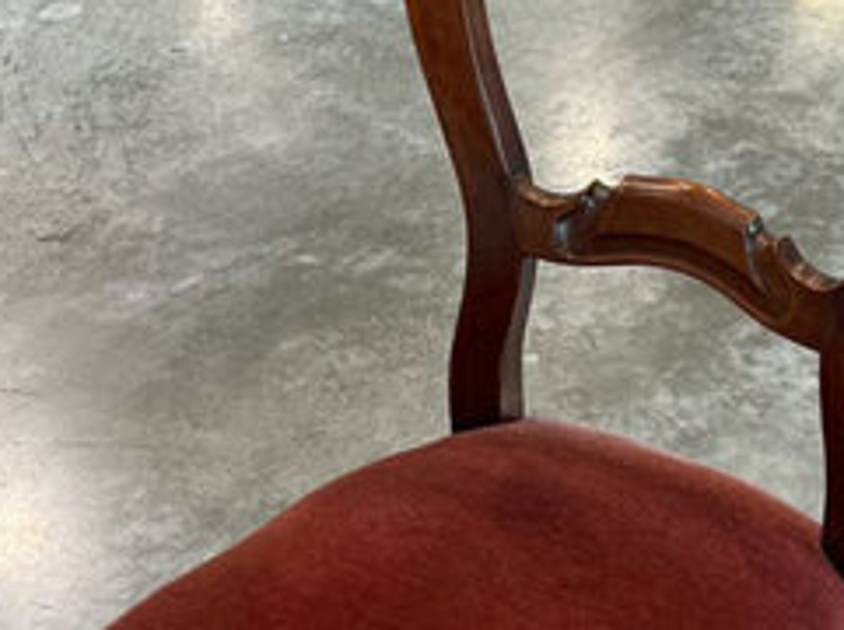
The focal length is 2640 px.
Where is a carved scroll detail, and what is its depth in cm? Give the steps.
Position in the image: (681, 243)
Edge pixels: (516, 190), (831, 292)
Apparent span = √((831 − 516)² + (292 − 190)²) = 331 px
Real span ≈ 18.8 cm
Depth = focal length × real span ÷ apparent span = 2640 × 18.8 ÷ 331 = 149.9 cm
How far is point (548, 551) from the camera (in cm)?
148.4
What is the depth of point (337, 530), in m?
1.509
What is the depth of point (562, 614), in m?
1.442
